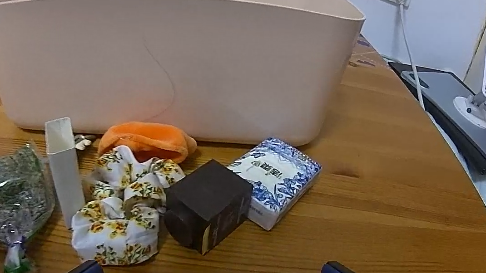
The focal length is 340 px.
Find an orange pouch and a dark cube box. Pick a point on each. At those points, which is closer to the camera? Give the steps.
Orange pouch: pixel (146, 137), depth ≈ 21.9 cm
Dark cube box: pixel (210, 205), depth ≈ 17.9 cm
Compare the depths: 17.9 < 21.9
Closer: dark cube box
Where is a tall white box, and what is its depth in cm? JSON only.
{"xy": [66, 171], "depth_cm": 16.6}
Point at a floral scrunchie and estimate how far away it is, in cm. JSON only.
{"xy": [124, 214], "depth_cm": 18.7}
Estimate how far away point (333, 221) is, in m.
0.222
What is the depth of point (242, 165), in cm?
22.0
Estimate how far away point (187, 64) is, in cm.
20.8
